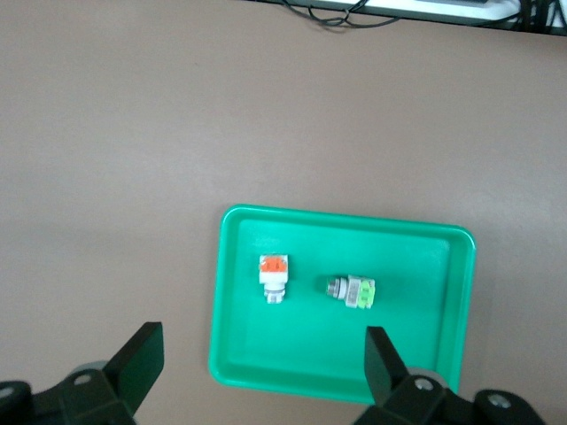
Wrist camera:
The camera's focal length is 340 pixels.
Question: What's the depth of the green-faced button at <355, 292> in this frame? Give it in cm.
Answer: The camera is 45.0 centimeters from the green-faced button at <355, 292>.

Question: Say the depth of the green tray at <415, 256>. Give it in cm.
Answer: That's 47.4 centimeters.

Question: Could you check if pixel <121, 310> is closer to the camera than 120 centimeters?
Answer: Yep

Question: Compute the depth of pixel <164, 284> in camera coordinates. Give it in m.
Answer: Around 0.495 meters.

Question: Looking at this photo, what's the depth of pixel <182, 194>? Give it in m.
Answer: About 0.487 meters from the camera.

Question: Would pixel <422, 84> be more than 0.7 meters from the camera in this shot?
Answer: Nope

